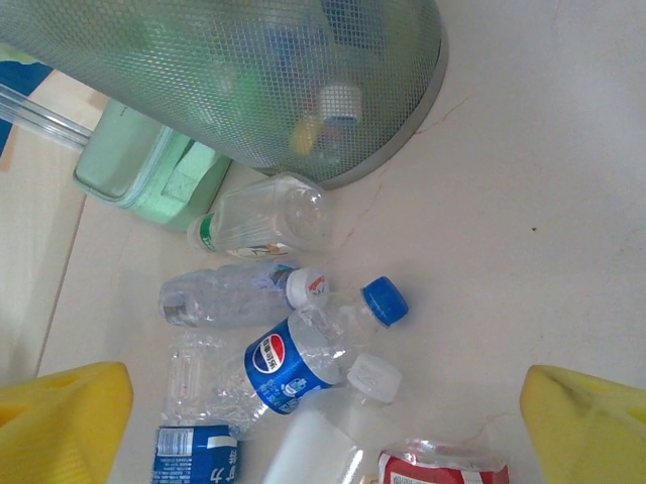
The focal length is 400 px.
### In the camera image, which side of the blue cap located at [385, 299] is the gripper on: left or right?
Left.

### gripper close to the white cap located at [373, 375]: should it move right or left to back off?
Left.

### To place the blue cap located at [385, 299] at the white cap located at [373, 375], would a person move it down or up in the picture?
Down.

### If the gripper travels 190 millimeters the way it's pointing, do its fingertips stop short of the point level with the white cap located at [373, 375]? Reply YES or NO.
NO.

